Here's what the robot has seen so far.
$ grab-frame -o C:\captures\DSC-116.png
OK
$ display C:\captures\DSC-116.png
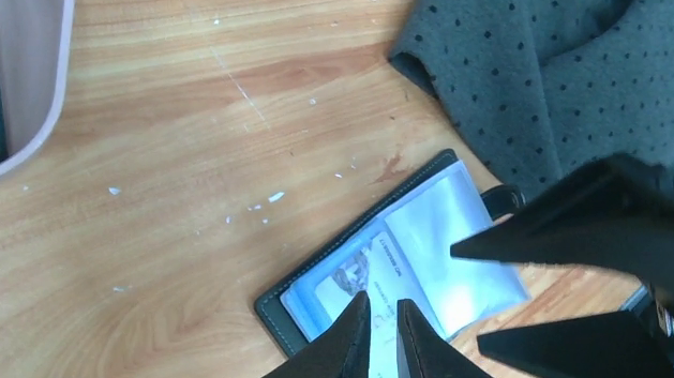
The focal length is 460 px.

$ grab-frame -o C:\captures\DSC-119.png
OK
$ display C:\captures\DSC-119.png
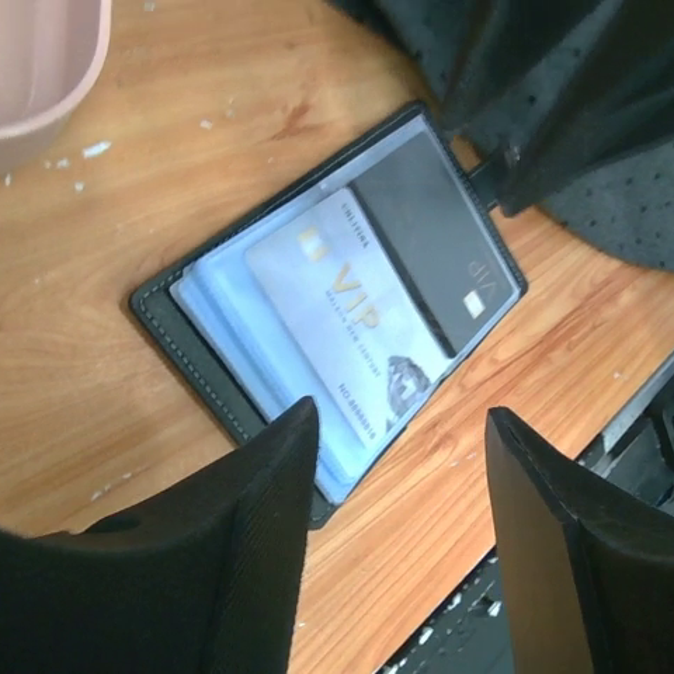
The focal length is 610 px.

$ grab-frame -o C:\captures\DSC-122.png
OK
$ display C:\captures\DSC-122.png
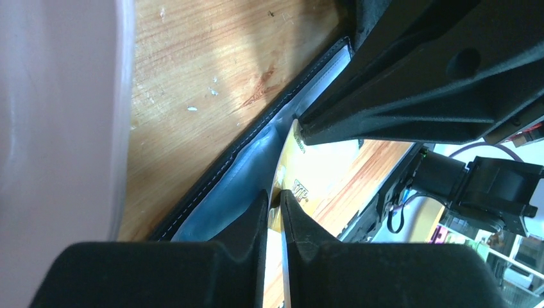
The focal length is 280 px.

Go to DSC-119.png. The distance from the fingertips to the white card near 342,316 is 9 centimetres.
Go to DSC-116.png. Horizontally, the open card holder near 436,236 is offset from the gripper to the right.
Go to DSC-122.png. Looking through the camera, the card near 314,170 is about 17 centimetres away.
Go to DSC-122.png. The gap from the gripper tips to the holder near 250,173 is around 2 centimetres.
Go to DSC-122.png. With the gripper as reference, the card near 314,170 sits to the right.
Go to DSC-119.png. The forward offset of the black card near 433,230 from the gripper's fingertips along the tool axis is 12 centimetres.
